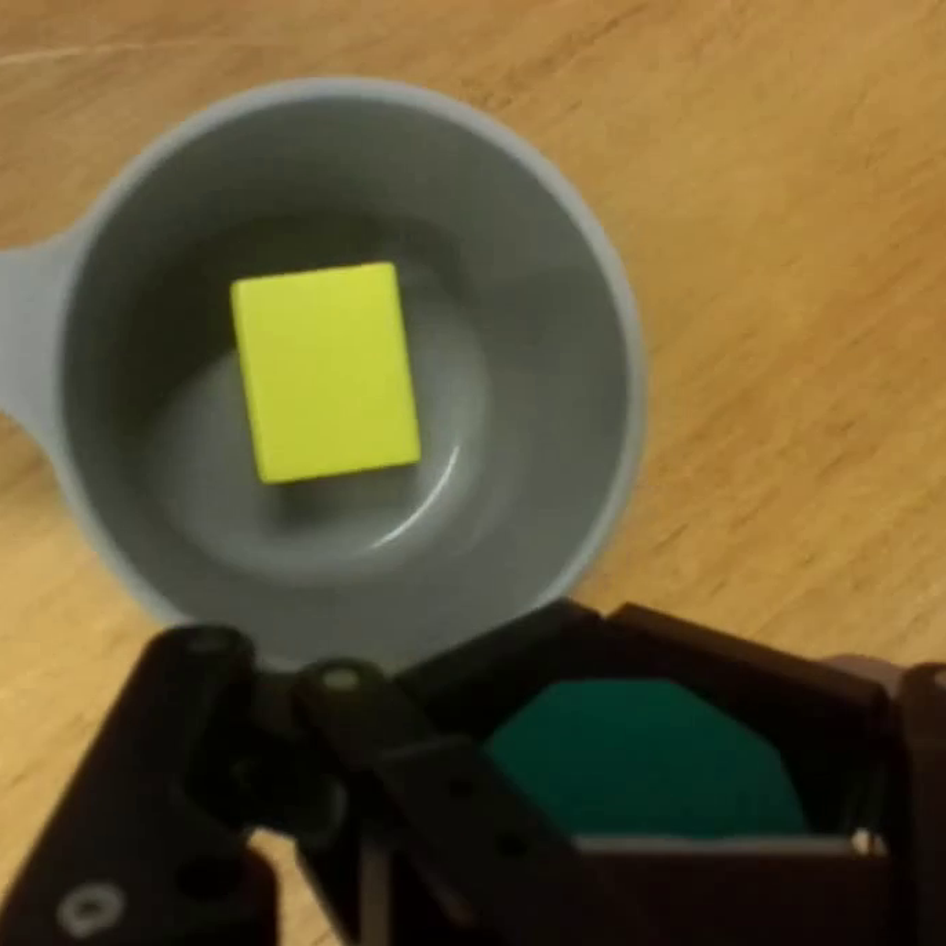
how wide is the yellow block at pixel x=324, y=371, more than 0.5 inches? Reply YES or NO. YES
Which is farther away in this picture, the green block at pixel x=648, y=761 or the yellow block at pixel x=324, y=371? The yellow block
